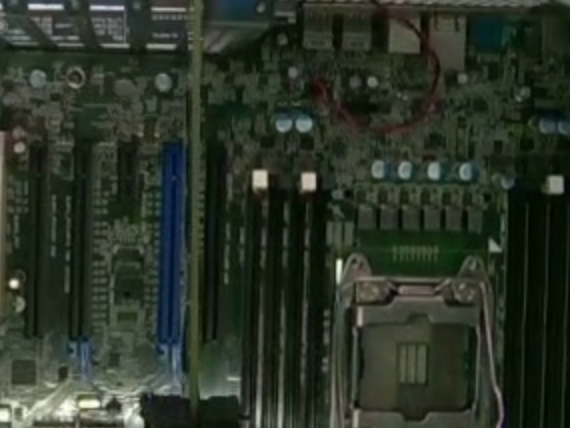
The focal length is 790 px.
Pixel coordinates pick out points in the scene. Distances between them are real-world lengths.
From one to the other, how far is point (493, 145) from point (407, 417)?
13.4 cm

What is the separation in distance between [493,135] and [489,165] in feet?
0.047

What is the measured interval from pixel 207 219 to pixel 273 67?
77 millimetres

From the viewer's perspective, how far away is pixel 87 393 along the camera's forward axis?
14.41 inches

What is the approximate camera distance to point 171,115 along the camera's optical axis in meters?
0.362

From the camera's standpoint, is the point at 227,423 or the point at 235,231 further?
the point at 235,231

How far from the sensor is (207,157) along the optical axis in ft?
1.201

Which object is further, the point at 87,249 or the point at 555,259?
the point at 555,259

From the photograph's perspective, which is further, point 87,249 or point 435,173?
point 435,173

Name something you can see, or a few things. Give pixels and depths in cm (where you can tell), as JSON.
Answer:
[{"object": "CPU socket", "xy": [411, 363], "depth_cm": 39.2}, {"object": "ram", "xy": [197, 203]}]

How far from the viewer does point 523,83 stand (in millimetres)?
392

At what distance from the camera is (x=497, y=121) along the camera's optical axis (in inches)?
15.39

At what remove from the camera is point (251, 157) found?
371 millimetres

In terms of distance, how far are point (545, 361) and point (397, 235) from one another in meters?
0.093

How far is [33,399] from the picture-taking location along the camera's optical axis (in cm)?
36.3

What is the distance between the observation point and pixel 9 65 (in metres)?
0.345

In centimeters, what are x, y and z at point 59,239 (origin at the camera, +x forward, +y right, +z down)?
(35.7, -10.4, 1.2)

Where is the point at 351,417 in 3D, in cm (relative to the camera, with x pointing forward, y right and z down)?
(38.9, 2.9, 9.4)
